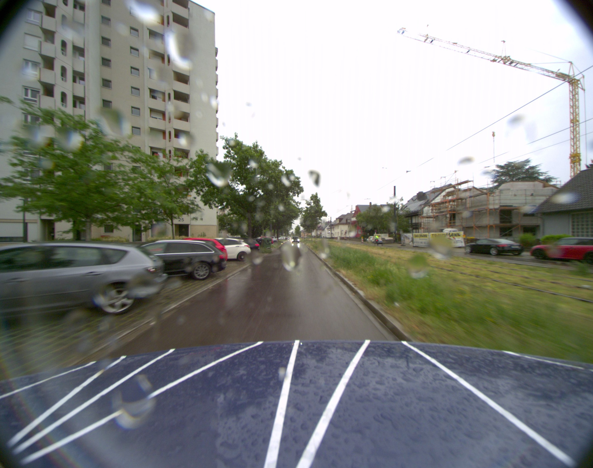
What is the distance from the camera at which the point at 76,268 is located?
15.9 feet

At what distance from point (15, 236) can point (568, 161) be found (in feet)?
269

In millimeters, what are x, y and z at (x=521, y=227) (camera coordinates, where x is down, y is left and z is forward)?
(-1095, -28951, 26928)

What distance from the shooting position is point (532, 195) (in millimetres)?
29223

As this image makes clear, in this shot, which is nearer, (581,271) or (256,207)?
(581,271)

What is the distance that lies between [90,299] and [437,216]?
4332cm

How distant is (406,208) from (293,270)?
3846 cm

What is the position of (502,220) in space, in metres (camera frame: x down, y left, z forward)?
(-2.44, -31.08, 31.64)

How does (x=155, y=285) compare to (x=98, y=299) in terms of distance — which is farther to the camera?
(x=155, y=285)

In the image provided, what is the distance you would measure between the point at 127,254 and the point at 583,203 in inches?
1226

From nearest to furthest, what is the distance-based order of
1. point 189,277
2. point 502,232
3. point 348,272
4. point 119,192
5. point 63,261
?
point 63,261, point 189,277, point 348,272, point 119,192, point 502,232

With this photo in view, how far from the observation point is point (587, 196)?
17975 millimetres

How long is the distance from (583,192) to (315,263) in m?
26.0

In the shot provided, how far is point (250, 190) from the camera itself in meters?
18.7

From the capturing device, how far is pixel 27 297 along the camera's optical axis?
134 inches

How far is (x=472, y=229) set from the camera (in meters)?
29.6

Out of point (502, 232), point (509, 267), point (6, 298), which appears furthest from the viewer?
point (502, 232)

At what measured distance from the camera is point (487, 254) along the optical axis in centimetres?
1757

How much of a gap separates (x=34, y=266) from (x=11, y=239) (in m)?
27.6

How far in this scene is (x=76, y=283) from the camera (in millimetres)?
3753

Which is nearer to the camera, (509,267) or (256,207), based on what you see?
(509,267)

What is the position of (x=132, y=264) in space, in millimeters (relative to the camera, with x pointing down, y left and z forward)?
(586, 3462, 4355)

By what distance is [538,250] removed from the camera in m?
13.3
